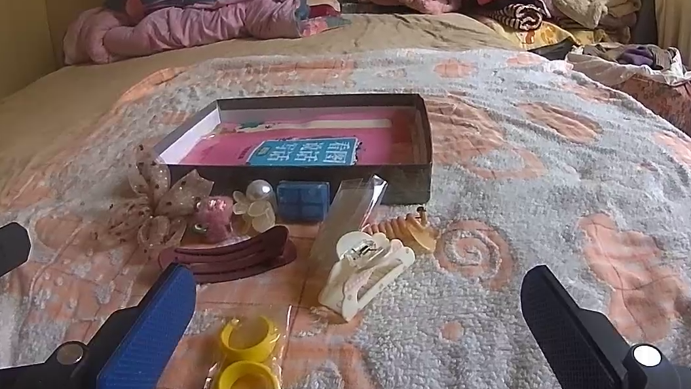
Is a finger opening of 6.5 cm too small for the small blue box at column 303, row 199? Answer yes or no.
no

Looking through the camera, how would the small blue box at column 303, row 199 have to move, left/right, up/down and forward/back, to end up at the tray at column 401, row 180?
right by 8.3 cm, then up by 1.5 cm, then forward by 1.8 cm

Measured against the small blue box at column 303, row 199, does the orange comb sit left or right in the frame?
right

